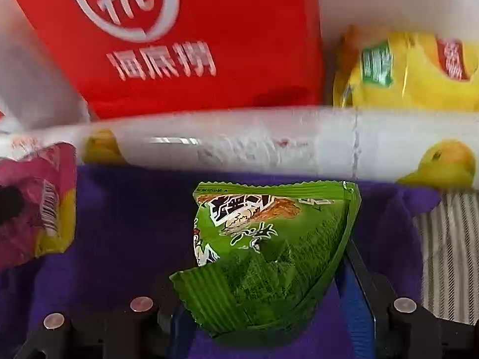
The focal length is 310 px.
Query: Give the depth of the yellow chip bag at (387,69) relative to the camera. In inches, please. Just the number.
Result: 8.7
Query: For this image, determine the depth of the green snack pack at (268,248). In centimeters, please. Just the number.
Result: 8.5
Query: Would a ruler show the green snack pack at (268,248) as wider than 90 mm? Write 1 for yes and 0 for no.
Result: 0
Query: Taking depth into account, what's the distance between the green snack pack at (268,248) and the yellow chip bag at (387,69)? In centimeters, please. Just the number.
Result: 19.2
